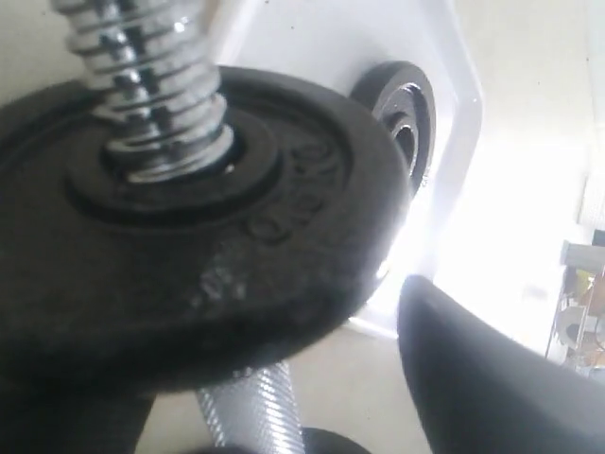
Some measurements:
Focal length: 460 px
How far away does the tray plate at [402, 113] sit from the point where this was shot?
Roughly 24.7 cm.
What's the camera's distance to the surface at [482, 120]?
Roughly 38.4 cm.
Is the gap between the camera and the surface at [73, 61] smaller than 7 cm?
No.
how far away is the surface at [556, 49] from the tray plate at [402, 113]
Roughly 42.9 cm.
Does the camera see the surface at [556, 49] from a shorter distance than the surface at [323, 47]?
No.
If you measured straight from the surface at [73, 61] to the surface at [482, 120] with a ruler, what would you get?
Roughly 33.6 cm.
